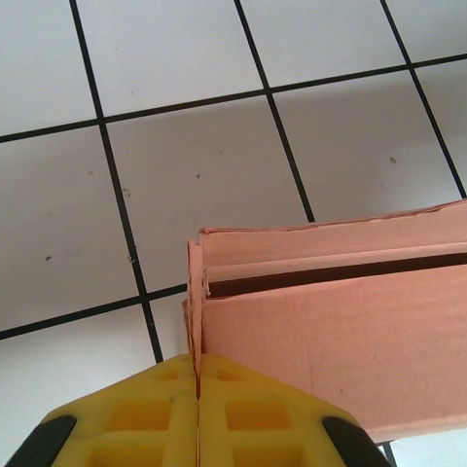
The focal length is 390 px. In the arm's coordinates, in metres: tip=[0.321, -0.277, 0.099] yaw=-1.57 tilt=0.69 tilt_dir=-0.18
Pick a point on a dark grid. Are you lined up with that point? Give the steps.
Dark grid: at (145, 297)
Going straight down, the gripper lands at: (167, 347)
Error right in the picture ≈ -0.011 m
Error up in the picture ≈ 0.025 m
Picture right, in the arm's axes = (cos(yaw), sin(yaw)) = (cos(-1.57), sin(-1.57)) = (0.001, -1.000)
Picture up, in the arm's axes = (-sin(yaw), cos(yaw)) = (1.000, 0.001)
Move = error right × picture right + error up × picture up = -0.011 × (0.001, -1.000) + 0.025 × (1.000, 0.001) = (0.025, 0.011) m
Goal = tip + move = (0.321, -0.277) + (0.025, 0.011) = (0.346, -0.266) m
Length of the move = √(0.025² + 0.011²) = 0.027 m
Lined up (within 0.02 m)? 0.027 ≥ 0.02, so no
